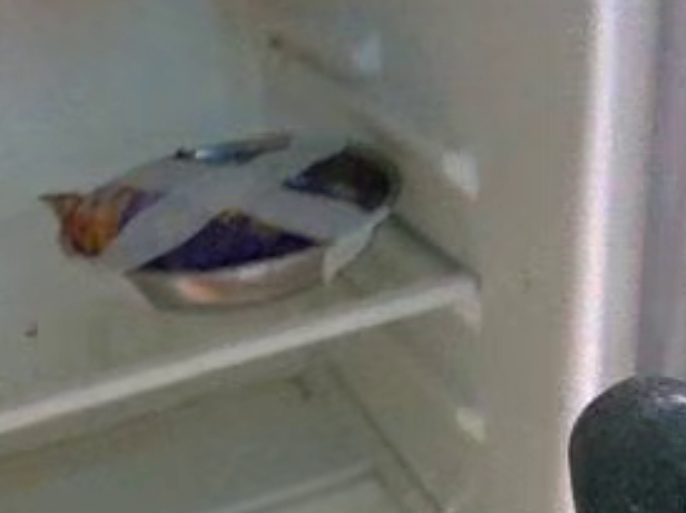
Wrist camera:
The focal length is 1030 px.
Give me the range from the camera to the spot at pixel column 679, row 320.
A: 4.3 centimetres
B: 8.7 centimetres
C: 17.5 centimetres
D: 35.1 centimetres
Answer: D
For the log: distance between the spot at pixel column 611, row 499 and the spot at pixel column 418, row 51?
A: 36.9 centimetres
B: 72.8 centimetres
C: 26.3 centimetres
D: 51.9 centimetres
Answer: A
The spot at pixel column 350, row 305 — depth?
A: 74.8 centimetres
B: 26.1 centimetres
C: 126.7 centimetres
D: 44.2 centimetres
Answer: D
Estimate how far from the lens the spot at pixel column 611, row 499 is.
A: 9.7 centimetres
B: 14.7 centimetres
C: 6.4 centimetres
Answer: A
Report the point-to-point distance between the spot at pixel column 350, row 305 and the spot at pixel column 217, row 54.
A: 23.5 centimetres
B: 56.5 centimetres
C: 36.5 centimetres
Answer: A
